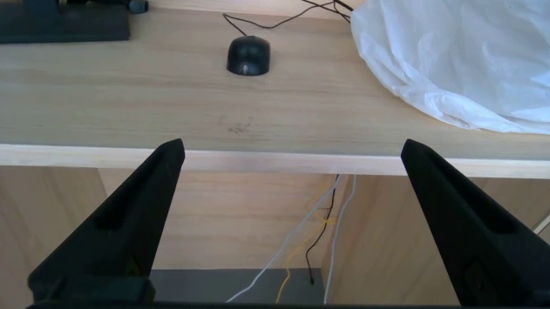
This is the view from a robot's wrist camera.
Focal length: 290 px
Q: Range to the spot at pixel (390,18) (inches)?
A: 11.4 inches
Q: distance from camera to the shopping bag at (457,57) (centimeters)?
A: 23.9 centimeters
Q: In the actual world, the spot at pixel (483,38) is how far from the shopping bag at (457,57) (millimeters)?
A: 27 millimeters
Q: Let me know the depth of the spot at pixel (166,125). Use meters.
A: 0.214 meters
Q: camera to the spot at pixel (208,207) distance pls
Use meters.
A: 0.825 meters
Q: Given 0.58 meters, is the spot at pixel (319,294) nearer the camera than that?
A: No
